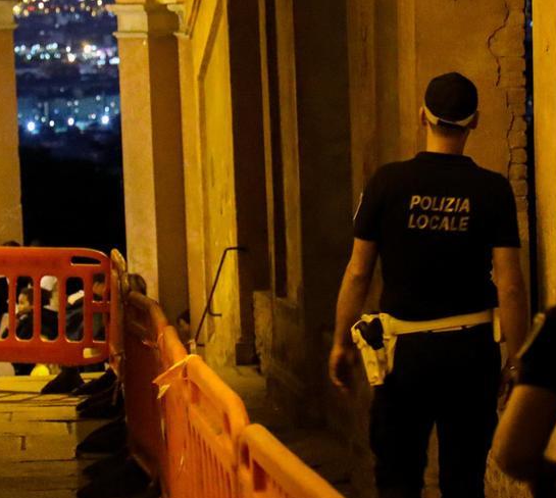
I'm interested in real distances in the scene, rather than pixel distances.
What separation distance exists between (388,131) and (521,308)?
8.28 feet

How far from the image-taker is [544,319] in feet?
10.6

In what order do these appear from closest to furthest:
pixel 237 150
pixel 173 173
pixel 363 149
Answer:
pixel 363 149 < pixel 237 150 < pixel 173 173

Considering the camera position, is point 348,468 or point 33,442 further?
point 33,442

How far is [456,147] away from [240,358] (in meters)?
7.05

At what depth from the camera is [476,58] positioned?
691 centimetres

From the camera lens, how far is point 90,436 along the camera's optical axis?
34.3 ft

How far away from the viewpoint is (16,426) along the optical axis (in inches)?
449

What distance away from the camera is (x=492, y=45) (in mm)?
6932

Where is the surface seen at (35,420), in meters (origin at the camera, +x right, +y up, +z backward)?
(-1.69, -1.20, -11.60)

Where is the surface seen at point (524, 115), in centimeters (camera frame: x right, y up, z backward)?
(102, 55, -699)

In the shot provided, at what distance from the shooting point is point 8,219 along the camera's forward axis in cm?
2324

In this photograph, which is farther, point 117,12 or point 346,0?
point 117,12

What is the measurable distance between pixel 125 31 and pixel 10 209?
3.33m

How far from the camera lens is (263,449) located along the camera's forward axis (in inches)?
178

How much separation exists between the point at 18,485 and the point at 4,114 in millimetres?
14121

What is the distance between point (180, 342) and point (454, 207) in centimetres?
240

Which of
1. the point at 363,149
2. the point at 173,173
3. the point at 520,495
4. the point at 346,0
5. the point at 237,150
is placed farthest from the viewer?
the point at 173,173

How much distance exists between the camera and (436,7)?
6878mm

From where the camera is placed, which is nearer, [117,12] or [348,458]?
[348,458]

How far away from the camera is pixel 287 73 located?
1016cm

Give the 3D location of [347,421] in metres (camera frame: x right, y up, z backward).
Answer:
(0.36, -0.90, -8.70)

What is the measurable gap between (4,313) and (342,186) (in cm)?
1049
